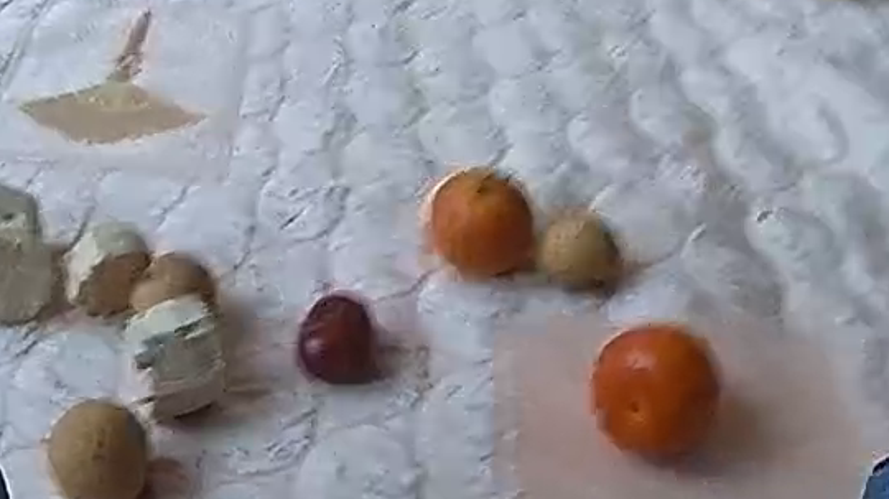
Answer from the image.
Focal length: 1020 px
Suppose the image were accidentally flipped horizontally. Would the small yellow-brown round fruit @ (x=96, y=453) then show up to the left or right of the orange @ (x=654, y=386)?
Answer:
right
From the camera's view, does putting your hand on the left side of the orange @ (x=654, y=386) and pushing move the orange @ (x=654, y=386) toward the small yellow-brown round fruit @ (x=96, y=453)?
Answer:
no
